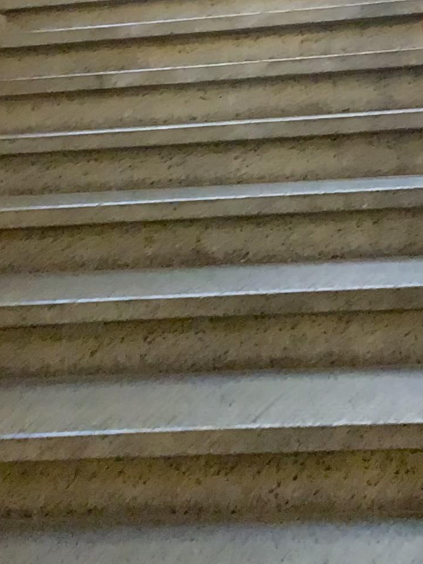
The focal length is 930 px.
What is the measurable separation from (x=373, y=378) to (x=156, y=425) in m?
0.44

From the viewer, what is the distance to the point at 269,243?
7.06ft

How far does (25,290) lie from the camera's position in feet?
6.90

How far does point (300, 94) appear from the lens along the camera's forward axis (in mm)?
2588

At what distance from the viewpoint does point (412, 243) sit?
2113 millimetres

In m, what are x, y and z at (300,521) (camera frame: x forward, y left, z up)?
(1.61, -0.15, -0.40)

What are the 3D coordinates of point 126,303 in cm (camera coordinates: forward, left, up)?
(195, 18, -4)

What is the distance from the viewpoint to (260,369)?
1.90 metres

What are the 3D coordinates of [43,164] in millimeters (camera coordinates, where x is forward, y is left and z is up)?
(2572, 470, 327)

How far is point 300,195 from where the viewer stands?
2.17 meters

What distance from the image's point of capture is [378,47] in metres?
2.69

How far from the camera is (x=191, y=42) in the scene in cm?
290

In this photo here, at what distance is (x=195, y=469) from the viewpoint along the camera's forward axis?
1640 mm
